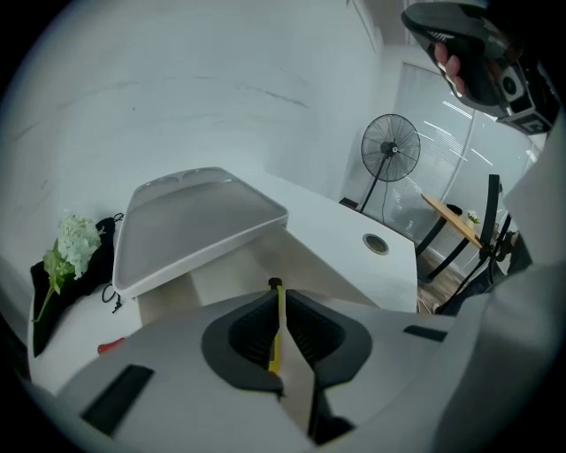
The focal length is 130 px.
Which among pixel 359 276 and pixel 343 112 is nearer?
pixel 359 276

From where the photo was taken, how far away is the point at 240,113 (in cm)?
34.2

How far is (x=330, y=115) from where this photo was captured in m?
0.696

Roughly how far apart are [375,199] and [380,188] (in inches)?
7.49

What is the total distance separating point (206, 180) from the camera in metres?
0.220

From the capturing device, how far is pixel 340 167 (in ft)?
4.310

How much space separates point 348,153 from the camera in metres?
1.315

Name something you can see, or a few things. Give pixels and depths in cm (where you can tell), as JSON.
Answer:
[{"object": "standing fan", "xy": [389, 148], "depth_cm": 113.5}, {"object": "thin yellow utility knife", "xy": [275, 341]}]

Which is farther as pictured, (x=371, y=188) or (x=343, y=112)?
(x=371, y=188)

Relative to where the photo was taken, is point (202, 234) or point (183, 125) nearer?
point (202, 234)

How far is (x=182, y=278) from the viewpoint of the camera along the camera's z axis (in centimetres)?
14.9

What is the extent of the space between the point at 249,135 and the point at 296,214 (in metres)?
0.343

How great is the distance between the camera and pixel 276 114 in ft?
1.430

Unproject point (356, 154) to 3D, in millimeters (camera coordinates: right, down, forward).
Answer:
(1020, -996, 1576)

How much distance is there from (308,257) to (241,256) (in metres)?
0.103

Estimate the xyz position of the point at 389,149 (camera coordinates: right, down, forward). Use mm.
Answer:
(1201, -863, 1144)

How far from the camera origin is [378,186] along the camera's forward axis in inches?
64.23

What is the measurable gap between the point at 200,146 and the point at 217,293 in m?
0.386
